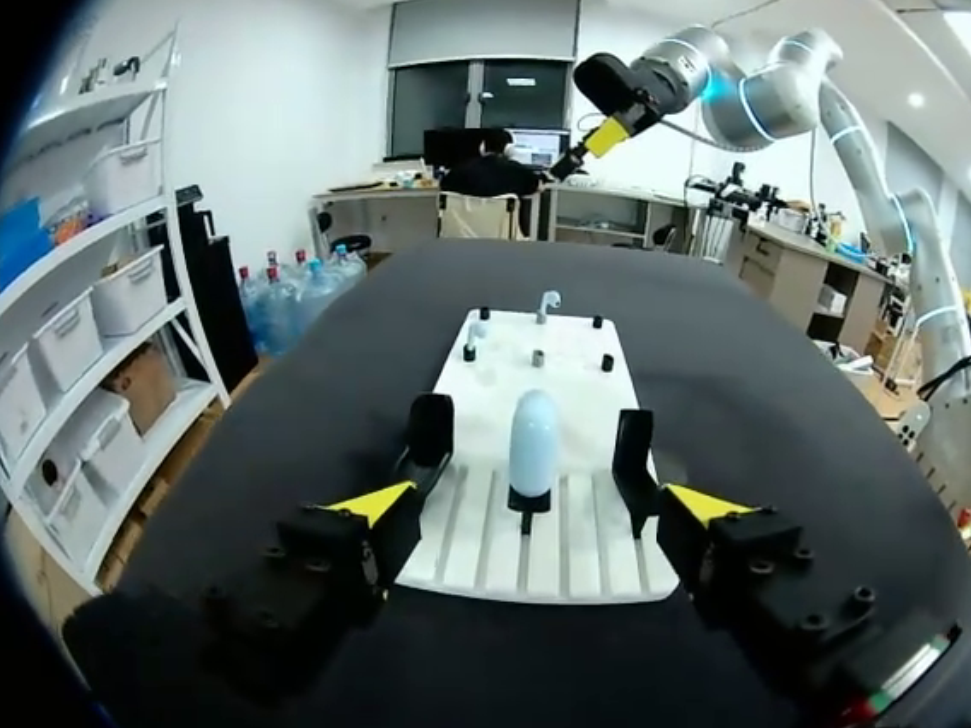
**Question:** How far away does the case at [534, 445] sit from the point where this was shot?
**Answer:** 168 mm

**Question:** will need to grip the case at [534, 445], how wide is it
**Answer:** 23 mm

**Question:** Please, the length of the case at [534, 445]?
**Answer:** 54 mm

